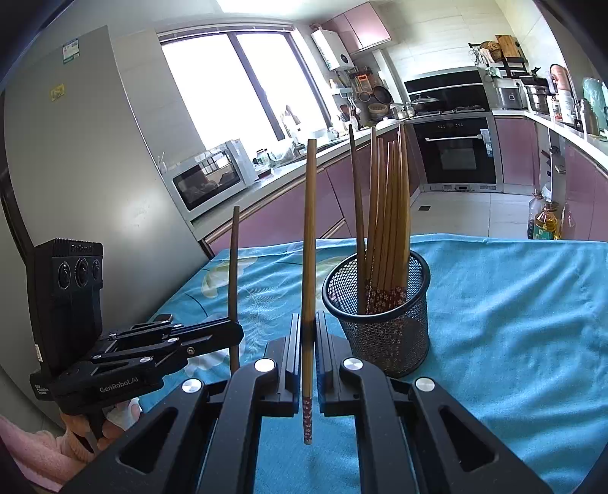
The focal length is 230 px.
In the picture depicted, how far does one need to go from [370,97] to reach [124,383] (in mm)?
2982

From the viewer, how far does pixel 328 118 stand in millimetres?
2103

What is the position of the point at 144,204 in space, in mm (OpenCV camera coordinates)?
(-451, -166, 528)

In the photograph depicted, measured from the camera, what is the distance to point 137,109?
2.775 feet

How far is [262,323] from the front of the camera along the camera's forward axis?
13.50 inches

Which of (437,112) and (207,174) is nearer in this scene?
(207,174)

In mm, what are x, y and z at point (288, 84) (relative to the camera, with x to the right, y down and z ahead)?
(-158, -1696, 1744)

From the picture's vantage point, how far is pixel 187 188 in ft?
2.866

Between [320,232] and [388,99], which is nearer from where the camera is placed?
[320,232]

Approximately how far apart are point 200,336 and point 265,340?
0.178 meters

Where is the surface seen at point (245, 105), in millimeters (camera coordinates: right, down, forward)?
(-465, -1236, 1478)

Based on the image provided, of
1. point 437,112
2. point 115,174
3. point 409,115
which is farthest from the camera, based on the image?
point 409,115

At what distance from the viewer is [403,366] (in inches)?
7.30

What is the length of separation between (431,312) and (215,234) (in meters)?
0.752

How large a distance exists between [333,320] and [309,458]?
17.4 cm

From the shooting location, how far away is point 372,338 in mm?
165

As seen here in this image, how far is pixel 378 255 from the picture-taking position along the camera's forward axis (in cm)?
20.1

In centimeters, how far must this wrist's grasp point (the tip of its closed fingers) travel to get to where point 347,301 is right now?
9.2

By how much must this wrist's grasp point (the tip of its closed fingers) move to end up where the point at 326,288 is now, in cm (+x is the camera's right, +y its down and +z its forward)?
(1.7, -1.5, 6.6)

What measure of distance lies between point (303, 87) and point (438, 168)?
158.3 centimetres

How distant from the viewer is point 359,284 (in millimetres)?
211

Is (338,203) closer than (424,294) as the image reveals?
No

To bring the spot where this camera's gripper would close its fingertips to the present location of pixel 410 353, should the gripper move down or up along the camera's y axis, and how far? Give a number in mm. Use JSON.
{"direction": "down", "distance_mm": 43}

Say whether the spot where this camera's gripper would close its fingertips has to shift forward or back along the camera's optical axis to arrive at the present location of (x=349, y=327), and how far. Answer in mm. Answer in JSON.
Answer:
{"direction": "forward", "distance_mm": 43}

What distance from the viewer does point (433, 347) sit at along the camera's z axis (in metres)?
0.200

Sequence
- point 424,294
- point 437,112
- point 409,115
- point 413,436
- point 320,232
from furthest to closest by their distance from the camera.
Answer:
point 409,115 → point 437,112 → point 320,232 → point 424,294 → point 413,436

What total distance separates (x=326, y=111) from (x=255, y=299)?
236.3 cm
